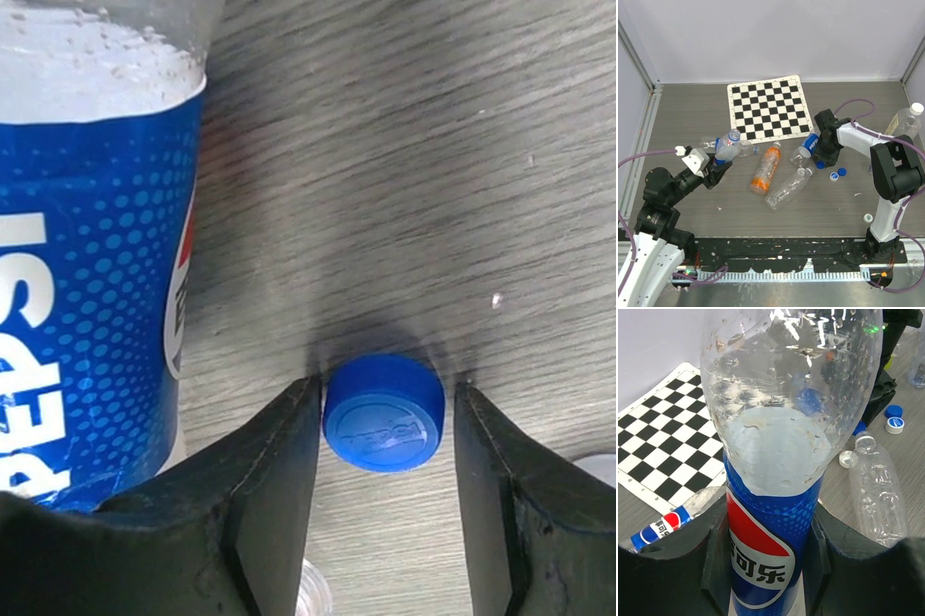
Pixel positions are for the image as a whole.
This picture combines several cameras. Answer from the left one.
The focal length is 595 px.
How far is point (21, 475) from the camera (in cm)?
9.5
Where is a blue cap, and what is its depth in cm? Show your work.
Location: (384, 414)
Opposite edges: (325, 409), (443, 417)
Apparent size = sqrt((443 - 325)^2 + (417 - 409)^2) = 118 px
Actual size: about 2.8 cm
Distance from the camera = focal length * actual size / apparent size = 595 * 2.8 / 118 = 14.1 cm
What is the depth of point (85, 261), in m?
0.081
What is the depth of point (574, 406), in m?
0.149
